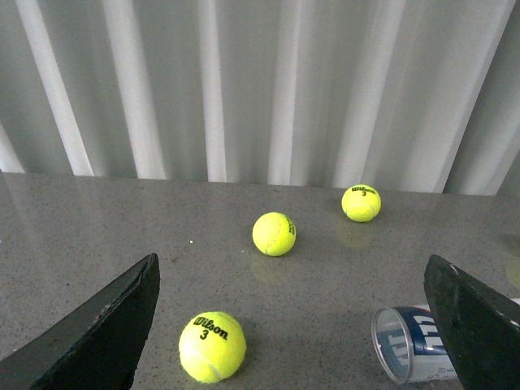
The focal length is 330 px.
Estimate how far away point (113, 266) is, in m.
0.474
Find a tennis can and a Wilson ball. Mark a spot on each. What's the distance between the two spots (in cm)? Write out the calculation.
Tennis can: at (409, 344), depth ≈ 29.9 cm
Wilson ball: at (212, 347), depth ≈ 31.0 cm
Offset across the image ≈ 18.5 cm
Depth offset = 31.0 - 29.9 = 1.1 cm
Straight-line distance = sqrt(offset across the image^2 + depth offset^2) = sqrt(18.5^2 + 1.1^2) = 18.5 cm
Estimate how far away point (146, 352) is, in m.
0.363
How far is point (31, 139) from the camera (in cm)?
68.8
